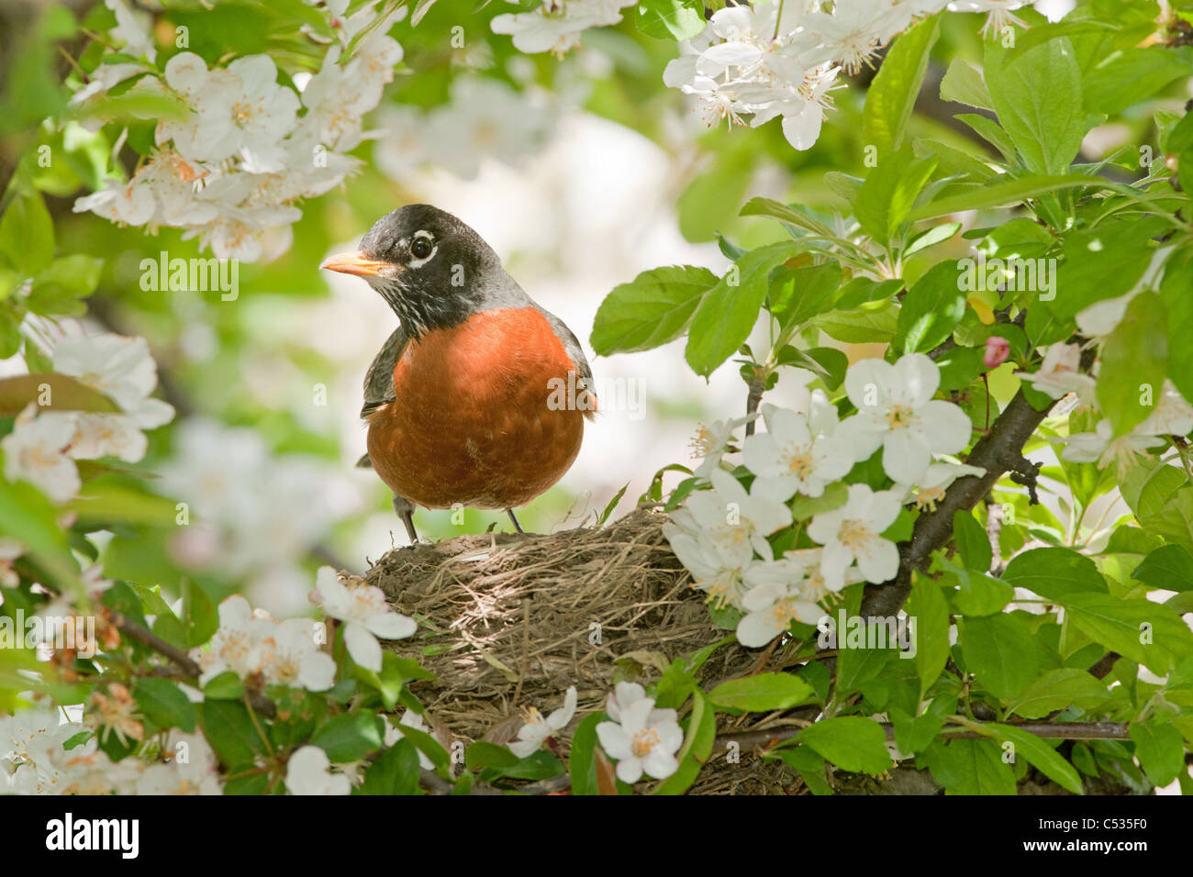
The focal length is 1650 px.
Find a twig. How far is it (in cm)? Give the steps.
Location: (183, 659)
Opposite edges: (112, 618), (277, 714)
Span in the image = √((277 - 112)² + (714 - 618)²) = 191 px
Real span ≈ 6.1 cm
Depth = focal length × real span / span in the image = 1650 × 6.1 / 191 = 52.7 cm
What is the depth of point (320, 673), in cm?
53.1
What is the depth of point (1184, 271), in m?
0.511
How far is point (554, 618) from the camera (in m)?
0.739
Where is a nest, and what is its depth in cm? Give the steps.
Location: (552, 627)
Opposite edges: (366, 580), (756, 651)
Span in the image = √((756 - 366)² + (651 - 580)²) = 396 px
Real span ≈ 17.6 cm
Depth = focal length × real span / span in the image = 1650 × 17.6 / 396 = 73.3 cm
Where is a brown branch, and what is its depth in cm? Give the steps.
Location: (957, 500)
Opposite edges: (869, 615), (1031, 407)
Span in the image = √((1031 - 869)² + (615 - 407)²) = 264 px
Real span ≈ 9.4 cm
Depth = focal length × real span / span in the image = 1650 × 9.4 / 264 = 58.8 cm
